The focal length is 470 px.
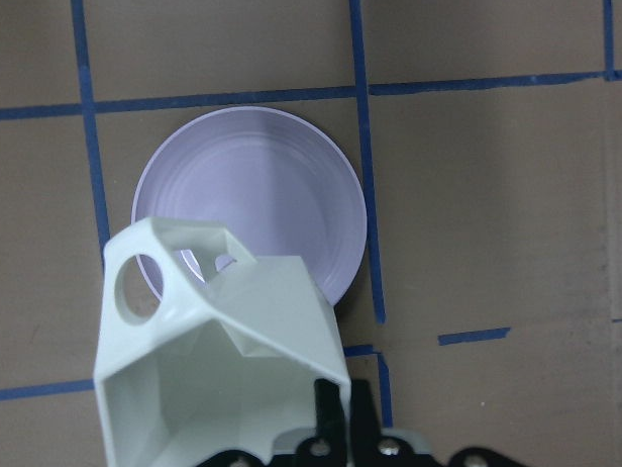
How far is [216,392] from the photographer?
0.699 feet

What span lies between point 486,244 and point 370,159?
5.50 inches

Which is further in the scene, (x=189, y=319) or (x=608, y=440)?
(x=608, y=440)

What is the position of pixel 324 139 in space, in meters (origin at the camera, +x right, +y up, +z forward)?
(0.012, 0.080, 0.401)

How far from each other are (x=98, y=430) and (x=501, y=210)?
1.395ft

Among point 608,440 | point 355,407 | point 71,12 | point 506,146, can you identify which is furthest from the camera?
point 608,440

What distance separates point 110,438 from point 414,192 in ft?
1.109

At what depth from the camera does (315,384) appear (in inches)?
6.13

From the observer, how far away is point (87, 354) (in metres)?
0.416

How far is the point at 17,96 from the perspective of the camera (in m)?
0.393

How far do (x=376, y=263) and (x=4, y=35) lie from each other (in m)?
0.375

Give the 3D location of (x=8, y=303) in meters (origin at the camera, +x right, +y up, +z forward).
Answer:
(-0.263, -0.061, 0.406)

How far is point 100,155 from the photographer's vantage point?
40.4cm

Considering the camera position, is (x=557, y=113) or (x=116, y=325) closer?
(x=116, y=325)

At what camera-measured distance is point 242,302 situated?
17.4 cm

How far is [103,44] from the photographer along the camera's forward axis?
39.7 centimetres

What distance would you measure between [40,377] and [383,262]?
324mm

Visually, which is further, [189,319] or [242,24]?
[242,24]

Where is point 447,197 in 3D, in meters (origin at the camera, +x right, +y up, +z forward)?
(0.129, 0.034, 0.440)

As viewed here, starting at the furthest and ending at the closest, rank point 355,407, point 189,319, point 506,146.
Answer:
point 506,146 → point 189,319 → point 355,407

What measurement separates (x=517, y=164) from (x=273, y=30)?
0.259 metres

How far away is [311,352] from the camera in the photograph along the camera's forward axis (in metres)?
0.158

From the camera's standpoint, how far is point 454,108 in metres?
0.435
